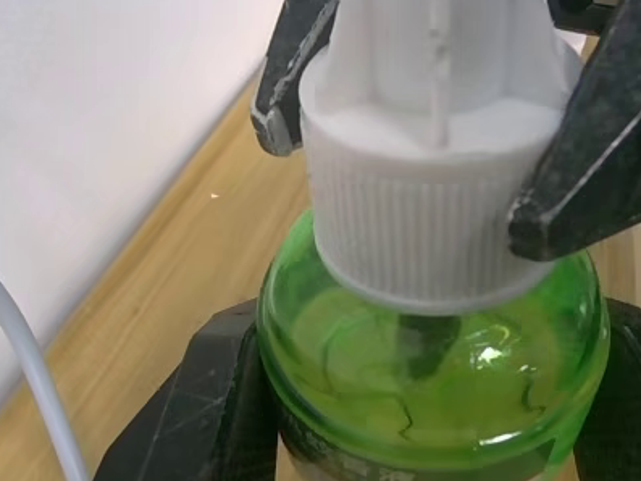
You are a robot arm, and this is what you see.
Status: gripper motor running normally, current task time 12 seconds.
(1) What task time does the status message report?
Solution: The status message reports a task time of 12 seconds.
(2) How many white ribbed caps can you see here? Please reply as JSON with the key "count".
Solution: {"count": 1}
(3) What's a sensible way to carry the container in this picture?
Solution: Keep it upright and grip it gently.
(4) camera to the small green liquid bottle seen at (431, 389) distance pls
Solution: ~64 mm
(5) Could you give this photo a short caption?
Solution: Green bottle between dark gripper fingers
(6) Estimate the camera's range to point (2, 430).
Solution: ~251 mm
